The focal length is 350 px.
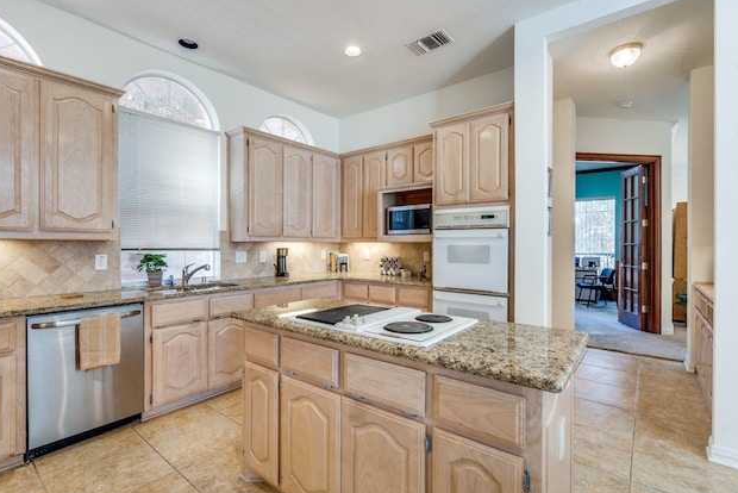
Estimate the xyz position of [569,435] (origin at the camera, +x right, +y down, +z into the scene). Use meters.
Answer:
(0.82, 0.77, 1.45)

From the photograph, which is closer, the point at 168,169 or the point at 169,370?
the point at 169,370

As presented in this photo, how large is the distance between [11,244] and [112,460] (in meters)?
1.67

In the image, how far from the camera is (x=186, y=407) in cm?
290

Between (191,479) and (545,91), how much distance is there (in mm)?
3601

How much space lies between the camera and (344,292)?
425cm

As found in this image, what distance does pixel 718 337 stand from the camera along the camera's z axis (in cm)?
215

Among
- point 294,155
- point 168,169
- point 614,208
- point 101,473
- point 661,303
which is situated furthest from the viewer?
point 614,208

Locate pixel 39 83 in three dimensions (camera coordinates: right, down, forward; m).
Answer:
(-2.21, -1.09, 2.37)

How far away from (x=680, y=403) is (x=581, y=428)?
107 cm

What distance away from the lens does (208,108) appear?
12.1 feet

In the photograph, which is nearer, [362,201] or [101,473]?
[101,473]

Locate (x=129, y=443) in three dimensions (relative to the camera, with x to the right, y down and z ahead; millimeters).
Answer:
(-1611, 1323, 2391)

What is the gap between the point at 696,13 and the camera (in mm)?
2596

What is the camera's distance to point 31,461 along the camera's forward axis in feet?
7.20

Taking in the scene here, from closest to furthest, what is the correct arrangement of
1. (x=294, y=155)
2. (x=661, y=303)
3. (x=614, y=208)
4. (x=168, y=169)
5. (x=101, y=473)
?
(x=101, y=473)
(x=168, y=169)
(x=294, y=155)
(x=661, y=303)
(x=614, y=208)

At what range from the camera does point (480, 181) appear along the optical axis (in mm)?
3157

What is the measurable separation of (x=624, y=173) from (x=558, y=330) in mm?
5572

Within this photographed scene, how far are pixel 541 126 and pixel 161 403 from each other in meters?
3.64

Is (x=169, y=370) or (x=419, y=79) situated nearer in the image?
(x=169, y=370)

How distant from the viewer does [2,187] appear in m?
2.26

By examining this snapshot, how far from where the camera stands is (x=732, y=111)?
2092 mm

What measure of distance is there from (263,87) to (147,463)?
368cm
